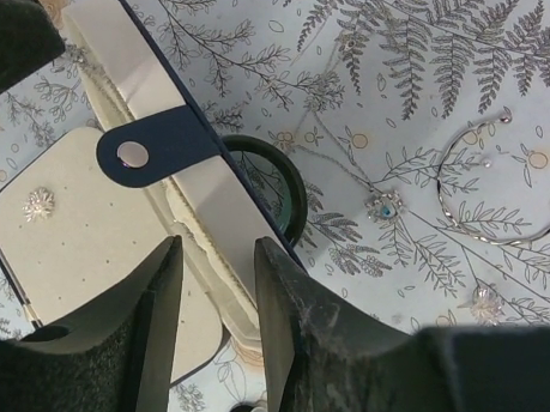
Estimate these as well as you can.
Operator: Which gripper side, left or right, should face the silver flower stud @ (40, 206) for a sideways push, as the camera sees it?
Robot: left
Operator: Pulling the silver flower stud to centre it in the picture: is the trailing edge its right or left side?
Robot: left
